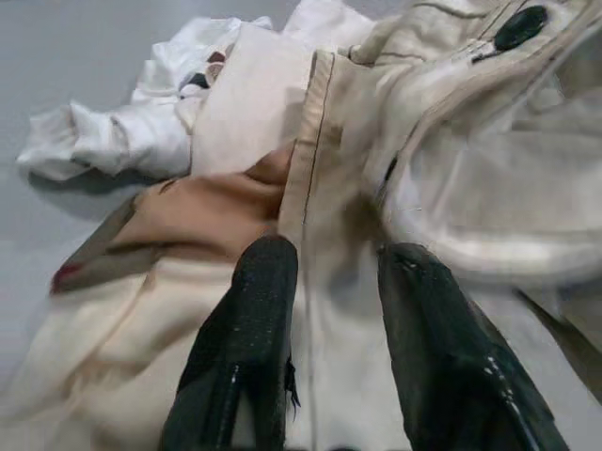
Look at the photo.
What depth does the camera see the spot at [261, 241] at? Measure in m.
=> approx. 0.091 m
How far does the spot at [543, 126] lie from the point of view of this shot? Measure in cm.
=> approx. 14.8 cm
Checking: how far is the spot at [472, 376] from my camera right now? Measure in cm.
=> approx. 6.0 cm
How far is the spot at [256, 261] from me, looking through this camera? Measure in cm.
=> approx. 8.0 cm
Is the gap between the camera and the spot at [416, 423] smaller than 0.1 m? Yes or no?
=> yes
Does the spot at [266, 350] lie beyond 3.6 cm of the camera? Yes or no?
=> yes
